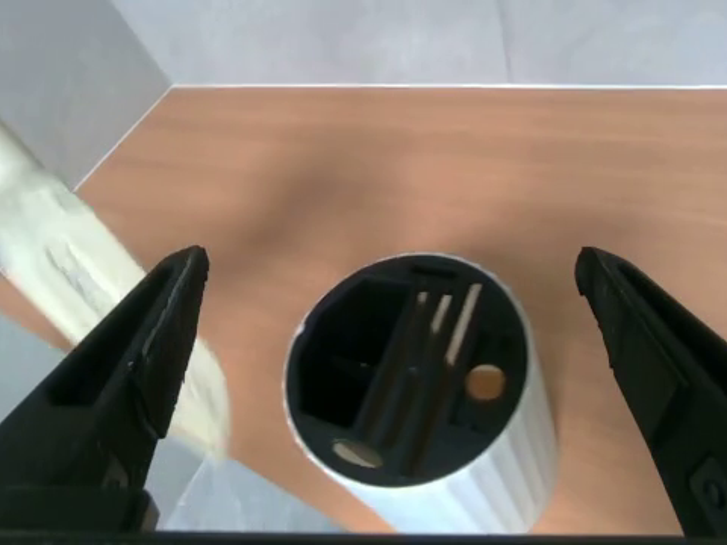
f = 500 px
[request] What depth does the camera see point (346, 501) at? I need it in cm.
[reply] Its depth is about 44.9 centimetres.
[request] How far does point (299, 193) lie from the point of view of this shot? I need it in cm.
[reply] Estimated at 76.1 centimetres.
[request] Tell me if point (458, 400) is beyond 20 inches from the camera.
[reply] nope
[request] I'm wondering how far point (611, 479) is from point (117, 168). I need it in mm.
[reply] Roughly 1028 millimetres in a straight line.
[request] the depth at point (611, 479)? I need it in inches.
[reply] 15.5 inches or so.
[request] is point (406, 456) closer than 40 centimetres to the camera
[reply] yep
